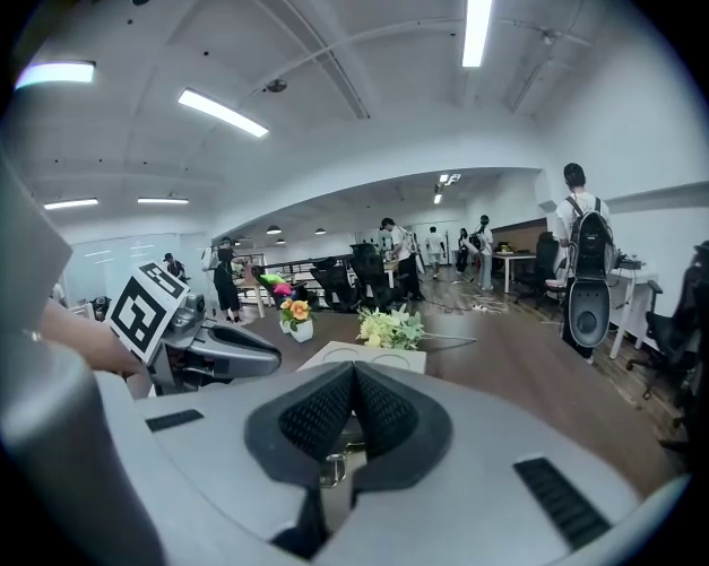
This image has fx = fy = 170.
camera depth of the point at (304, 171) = 2.8 m.
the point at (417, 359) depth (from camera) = 0.3 m.
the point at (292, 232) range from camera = 4.7 m.
